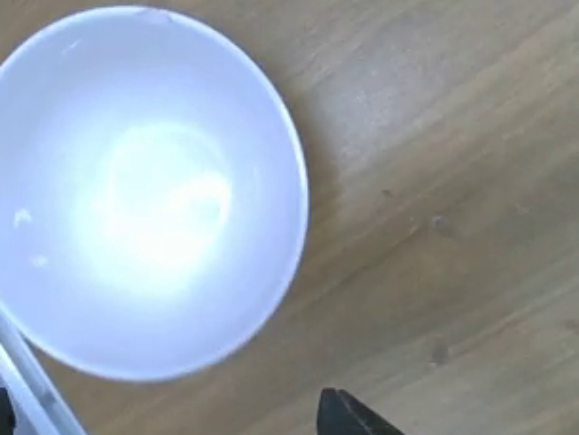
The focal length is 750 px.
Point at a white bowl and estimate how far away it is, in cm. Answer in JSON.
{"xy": [133, 181], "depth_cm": 28.6}
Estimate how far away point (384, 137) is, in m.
0.272
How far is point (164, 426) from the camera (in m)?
0.317
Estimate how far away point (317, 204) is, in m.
0.283
